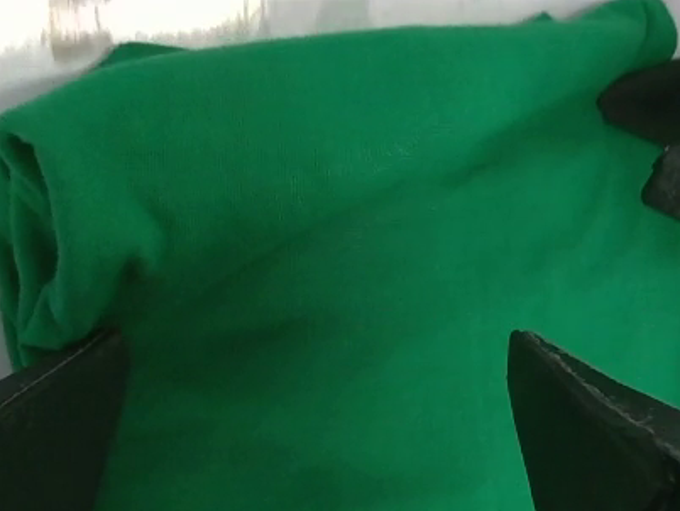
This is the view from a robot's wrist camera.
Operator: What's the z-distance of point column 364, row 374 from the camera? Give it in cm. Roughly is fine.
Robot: 18 centimetres
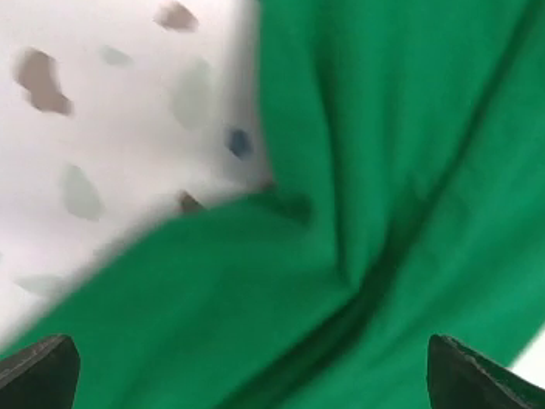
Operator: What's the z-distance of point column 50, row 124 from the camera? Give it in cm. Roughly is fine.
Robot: 18 centimetres
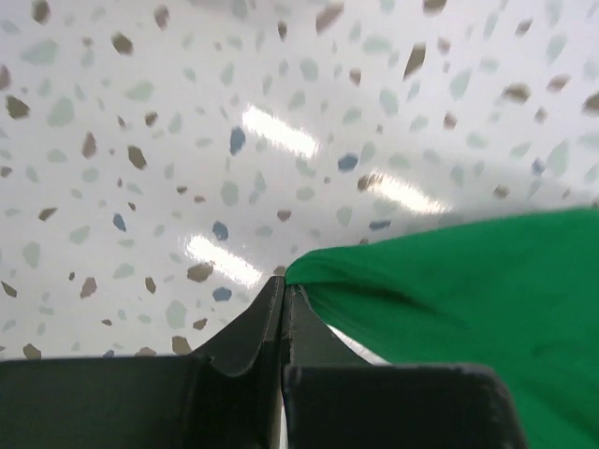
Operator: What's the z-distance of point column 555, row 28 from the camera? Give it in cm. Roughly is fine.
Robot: 26 centimetres
